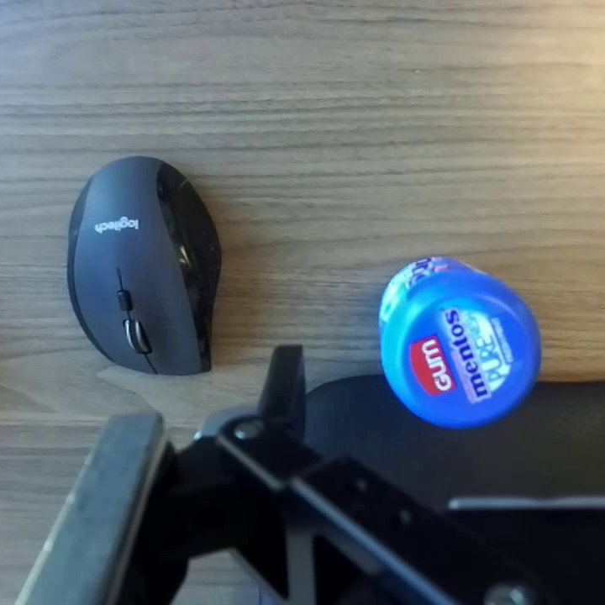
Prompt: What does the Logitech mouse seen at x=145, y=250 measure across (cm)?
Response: around 6.8 centimeters

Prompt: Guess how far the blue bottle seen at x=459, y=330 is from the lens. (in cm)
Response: around 20.5 centimeters

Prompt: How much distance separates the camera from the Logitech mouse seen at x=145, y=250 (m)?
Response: around 0.274 meters

